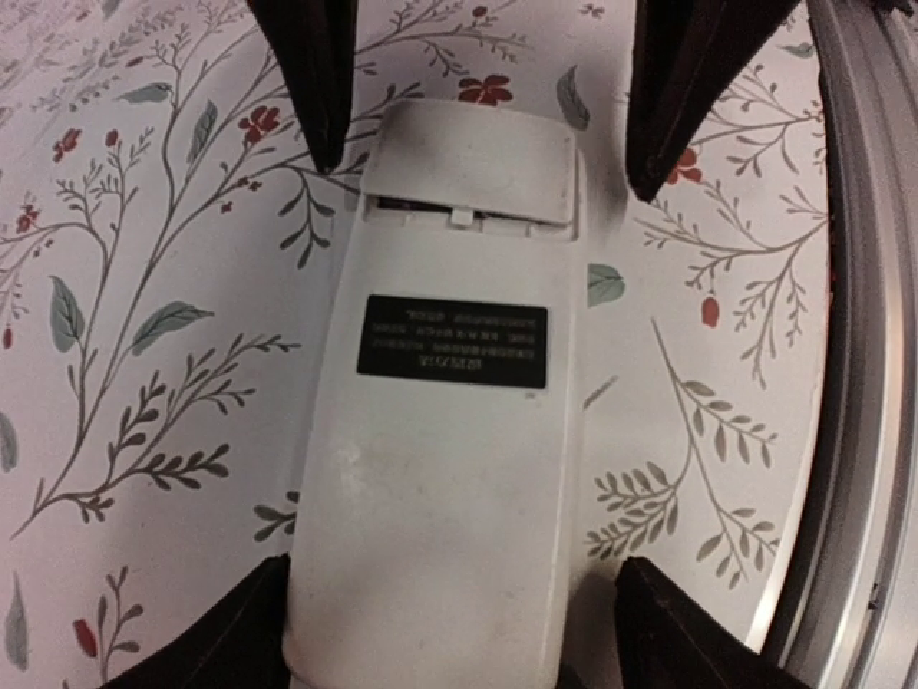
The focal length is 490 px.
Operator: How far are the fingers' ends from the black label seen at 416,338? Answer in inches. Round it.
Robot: 2 in.
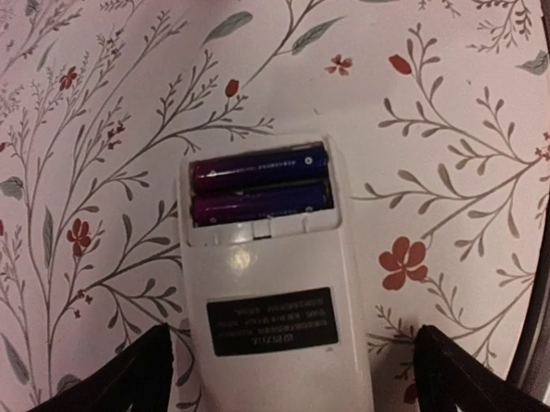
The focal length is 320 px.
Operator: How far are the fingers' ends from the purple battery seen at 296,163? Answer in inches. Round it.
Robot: 2 in.
